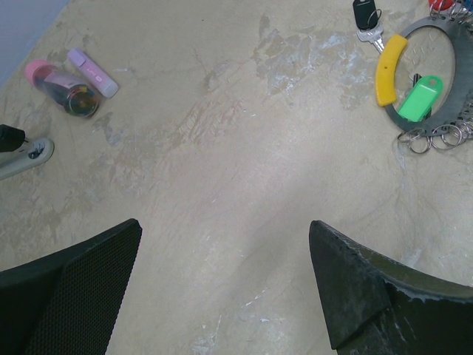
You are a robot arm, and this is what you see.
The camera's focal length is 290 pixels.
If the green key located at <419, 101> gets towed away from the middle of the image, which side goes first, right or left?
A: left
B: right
B
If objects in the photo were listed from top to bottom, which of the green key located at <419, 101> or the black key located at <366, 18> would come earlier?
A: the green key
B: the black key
B
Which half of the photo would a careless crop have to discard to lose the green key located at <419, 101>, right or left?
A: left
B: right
B
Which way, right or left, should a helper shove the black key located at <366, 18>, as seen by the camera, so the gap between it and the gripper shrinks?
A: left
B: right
A
